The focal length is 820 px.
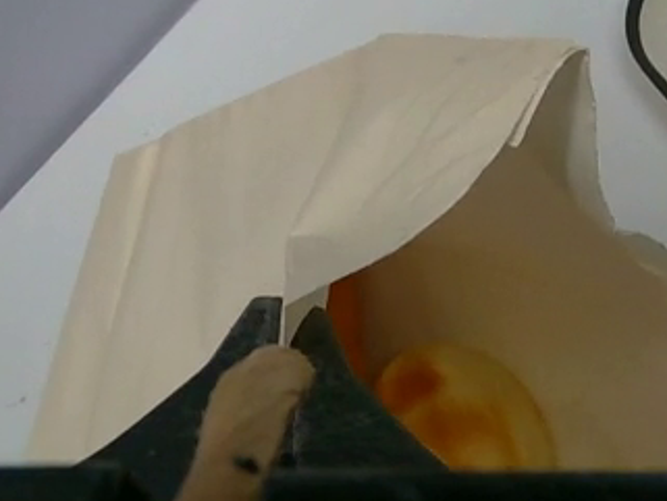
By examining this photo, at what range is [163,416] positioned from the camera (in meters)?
0.09

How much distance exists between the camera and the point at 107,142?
1.751ft

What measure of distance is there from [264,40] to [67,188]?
0.557ft

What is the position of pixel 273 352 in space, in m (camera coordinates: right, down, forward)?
(-0.008, 0.014, 0.113)

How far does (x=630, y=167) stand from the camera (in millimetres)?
367

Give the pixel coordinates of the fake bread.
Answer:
[458, 414]

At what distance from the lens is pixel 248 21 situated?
1.638 feet

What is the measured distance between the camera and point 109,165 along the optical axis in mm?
525

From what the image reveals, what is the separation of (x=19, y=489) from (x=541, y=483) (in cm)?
2.2

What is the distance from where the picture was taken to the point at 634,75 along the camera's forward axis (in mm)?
376

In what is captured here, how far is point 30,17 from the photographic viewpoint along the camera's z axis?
0.48 metres

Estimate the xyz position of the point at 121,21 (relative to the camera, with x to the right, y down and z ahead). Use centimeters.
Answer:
(-13.7, -14.8, 52.0)

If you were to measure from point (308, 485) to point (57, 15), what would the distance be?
20.15 inches

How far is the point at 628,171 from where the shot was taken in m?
0.37
